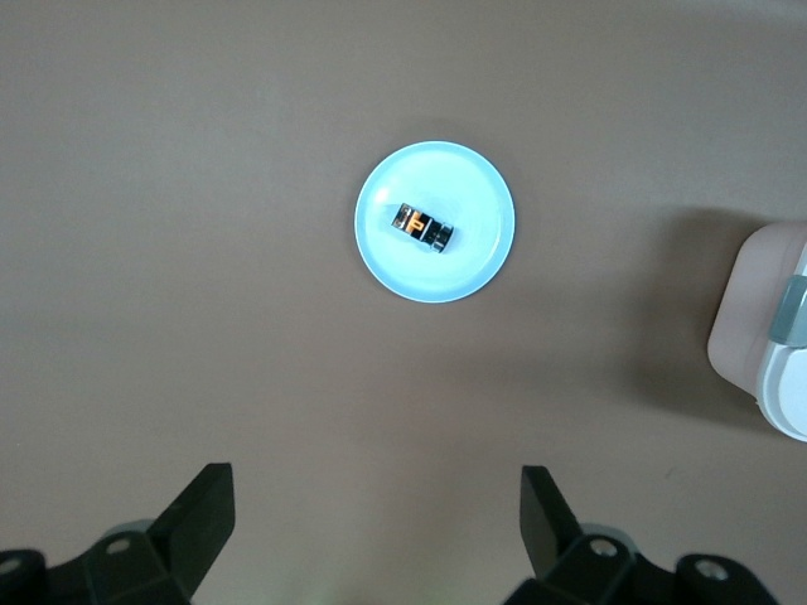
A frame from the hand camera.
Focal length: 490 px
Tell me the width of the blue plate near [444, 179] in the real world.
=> Around 18.4 centimetres across.
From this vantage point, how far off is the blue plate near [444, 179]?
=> 57.2 centimetres or so.
